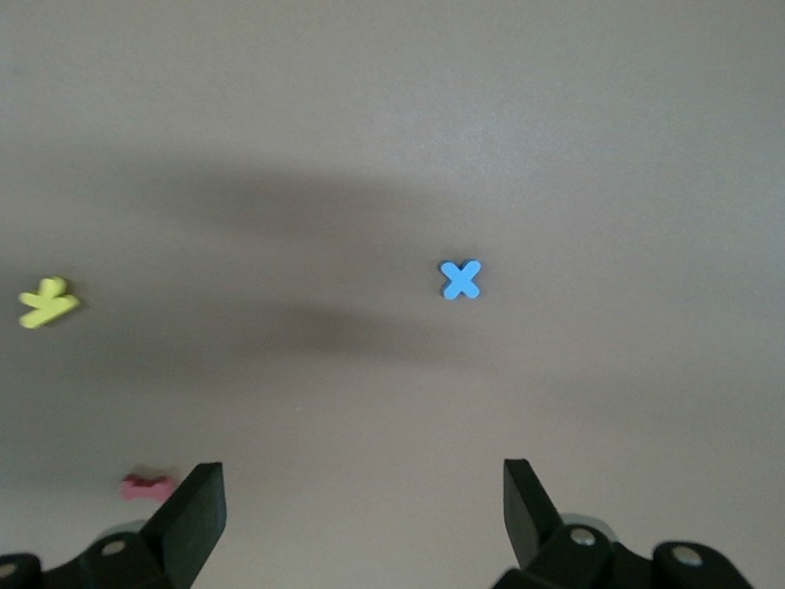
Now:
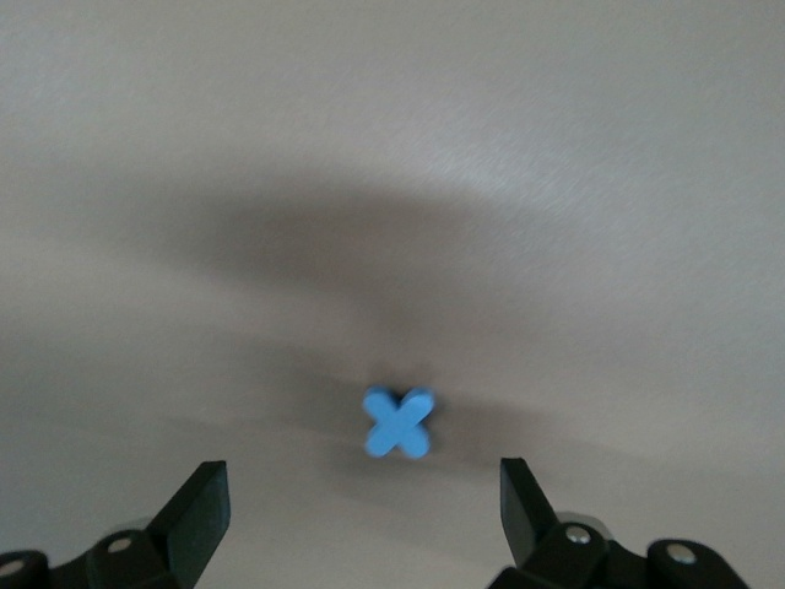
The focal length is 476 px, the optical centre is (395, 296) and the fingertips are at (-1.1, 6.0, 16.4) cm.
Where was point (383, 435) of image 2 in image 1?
[453, 286]
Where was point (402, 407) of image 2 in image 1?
[463, 268]
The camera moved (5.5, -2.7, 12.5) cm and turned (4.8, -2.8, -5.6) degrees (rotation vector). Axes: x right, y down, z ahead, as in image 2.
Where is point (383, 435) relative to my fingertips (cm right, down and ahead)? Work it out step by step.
In image 1: (453, 286)
Lens distortion: small
Corrected for the turn = (453, 286) rotated by (-4.8, 2.8, 5.6) degrees = (476, 333)
Shift in y = 333 - 435 = -102 px
Pixels from centre = 333 - 296 = 37 px
Depth = (focal length × move down - pixels from centre × move ahead) / shift = (476 × (-2.7) - 37 × 12.5) / (-102) = (-1285.2 - 462.5) / (-102) = -1747.7 / (-102) = 17.1 cm
Right of the camera = (x - centre x) × depth / focal length = (383 - 395) × 17.1 / 476 = -0.4 cm
Down from the camera = (y - centre y) × depth / focal length = (435 - 296) × 17.1 / 476 = 5.0 cm
Offset = (right, down, depth) - fingertips = (-0.4, 5.0, 17.1) - (-1.1, 6.0, 16.4) = (0.7, -1.0, 0.7) cm
Between the fingers? maybe
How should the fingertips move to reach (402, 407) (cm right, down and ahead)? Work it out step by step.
In image 1: (463, 268)
Lens distortion: small
Corrected for the turn = (463, 268) rotated by (-4.8, 2.8, 5.6) degrees = (487, 316)
Shift in y = 316 - 407 = -91 px
Pixels from centre = 316 - 296 = 20 px
Depth = (focal length × move down - pixels from centre × move ahead) / shift = (476 × (-2.7) - 20 × 12.5) / (-91) = (-1285.2 - 250) / (-91) = -1535.2 / (-91) = 16.9 cm
Right of the camera = (x - centre x) × depth / focal length = (402 - 395) × 16.9 / 476 = 0.2 cm
Down from the camera = (y - centre y) × depth / focal length = (407 - 296) × 16.9 / 476 = 3.9 cm
Offset = (right, down, depth) - fingertips = (0.2, 3.9, 16.9) - (-1.1, 6.0, 16.4) = (1.3, -2.1, 0.5) cm
Between the fingers? no
